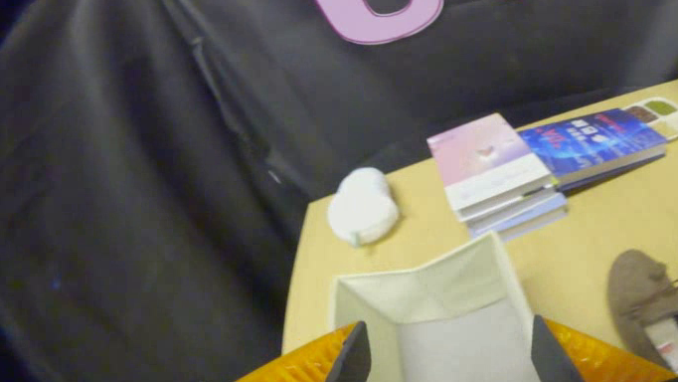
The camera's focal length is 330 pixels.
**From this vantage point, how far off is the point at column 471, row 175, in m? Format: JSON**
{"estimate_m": 0.474}

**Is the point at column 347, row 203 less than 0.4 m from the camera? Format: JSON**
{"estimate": false}

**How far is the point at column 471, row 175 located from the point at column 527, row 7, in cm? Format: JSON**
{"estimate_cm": 52.2}

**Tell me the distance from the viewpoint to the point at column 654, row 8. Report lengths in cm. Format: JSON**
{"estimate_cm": 42.2}

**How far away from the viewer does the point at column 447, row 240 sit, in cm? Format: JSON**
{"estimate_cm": 51.7}

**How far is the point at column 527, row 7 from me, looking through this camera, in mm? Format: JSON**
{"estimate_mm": 556}

